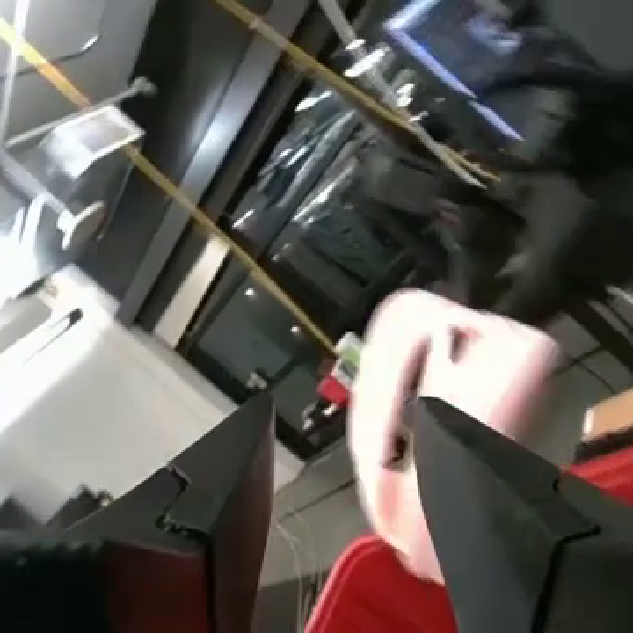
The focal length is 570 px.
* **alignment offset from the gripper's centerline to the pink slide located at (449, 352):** right: 5.4 cm and down: 3.9 cm
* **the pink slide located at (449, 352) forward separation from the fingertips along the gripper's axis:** 12.5 cm
